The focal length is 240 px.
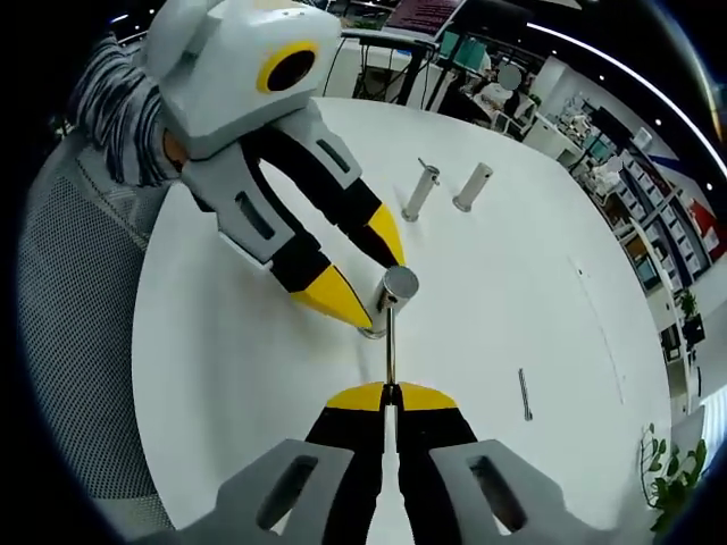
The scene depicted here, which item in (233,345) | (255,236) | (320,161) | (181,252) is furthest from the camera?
(181,252)

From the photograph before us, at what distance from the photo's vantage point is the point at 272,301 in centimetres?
16.4

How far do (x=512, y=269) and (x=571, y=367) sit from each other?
0.146 metres

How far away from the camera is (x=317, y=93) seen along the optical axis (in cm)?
140.1

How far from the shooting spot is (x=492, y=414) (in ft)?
0.517

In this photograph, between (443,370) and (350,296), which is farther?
(443,370)

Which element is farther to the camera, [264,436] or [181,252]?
[181,252]

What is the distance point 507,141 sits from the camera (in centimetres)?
55.2

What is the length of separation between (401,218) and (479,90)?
2.463 metres

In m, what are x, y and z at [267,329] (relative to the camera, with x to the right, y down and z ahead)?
(-0.077, 0.037, 0.153)

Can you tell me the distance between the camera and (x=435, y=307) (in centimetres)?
19.8

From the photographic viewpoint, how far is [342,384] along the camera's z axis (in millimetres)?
148

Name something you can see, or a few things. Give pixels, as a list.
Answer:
- cotter pin (389, 342)

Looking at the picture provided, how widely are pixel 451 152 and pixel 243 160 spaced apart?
376mm

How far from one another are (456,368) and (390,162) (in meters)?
0.259

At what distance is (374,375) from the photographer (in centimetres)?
15.7

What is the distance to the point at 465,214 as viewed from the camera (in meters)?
0.278

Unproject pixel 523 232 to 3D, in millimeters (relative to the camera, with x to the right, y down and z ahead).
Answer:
(211, -66, 301)
